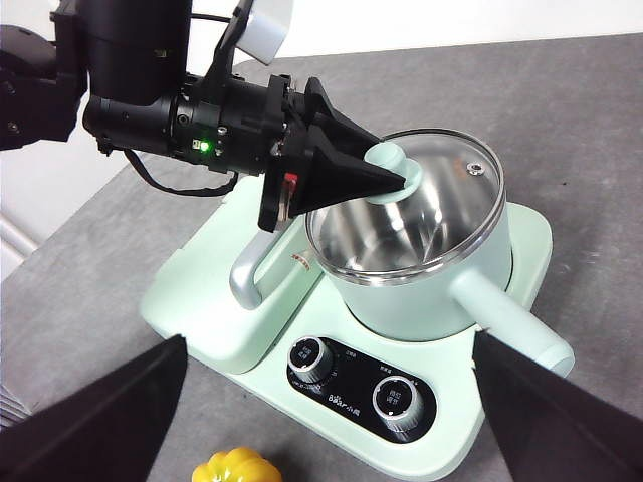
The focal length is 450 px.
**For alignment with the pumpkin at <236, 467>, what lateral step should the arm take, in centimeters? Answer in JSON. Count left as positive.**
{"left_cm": 7.3}

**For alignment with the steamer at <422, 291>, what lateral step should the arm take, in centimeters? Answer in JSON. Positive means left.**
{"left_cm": -6.3}

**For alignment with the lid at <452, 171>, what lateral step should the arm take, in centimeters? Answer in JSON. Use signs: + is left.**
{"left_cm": -9.5}

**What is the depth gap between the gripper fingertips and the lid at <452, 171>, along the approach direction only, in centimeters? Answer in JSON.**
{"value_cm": 24.1}

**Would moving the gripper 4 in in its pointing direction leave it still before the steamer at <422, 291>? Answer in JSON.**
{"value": true}

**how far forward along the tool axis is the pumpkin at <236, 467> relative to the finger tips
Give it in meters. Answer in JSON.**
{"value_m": 0.163}

